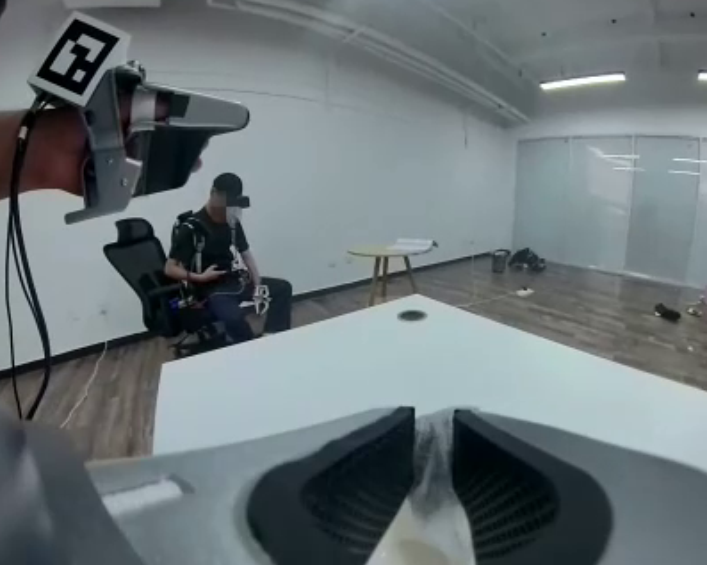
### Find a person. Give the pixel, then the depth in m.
<221, 268>, 1.66 m

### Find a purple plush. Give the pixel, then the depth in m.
I can't find the purple plush in this picture.

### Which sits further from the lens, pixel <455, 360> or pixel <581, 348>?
pixel <581, 348>

